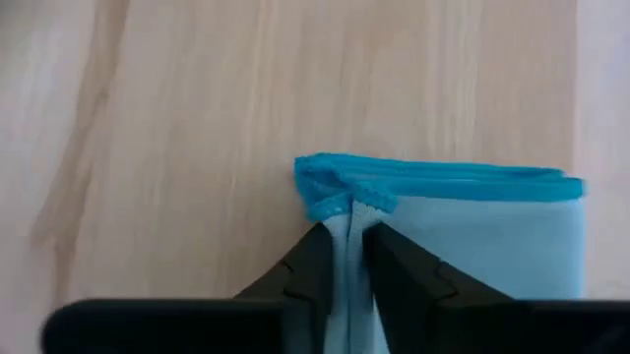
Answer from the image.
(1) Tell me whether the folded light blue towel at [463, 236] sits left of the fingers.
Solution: No.
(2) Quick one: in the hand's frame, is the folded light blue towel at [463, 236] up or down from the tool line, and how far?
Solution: Down: 4 millimetres.
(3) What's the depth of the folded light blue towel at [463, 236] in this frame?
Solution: 114 millimetres.
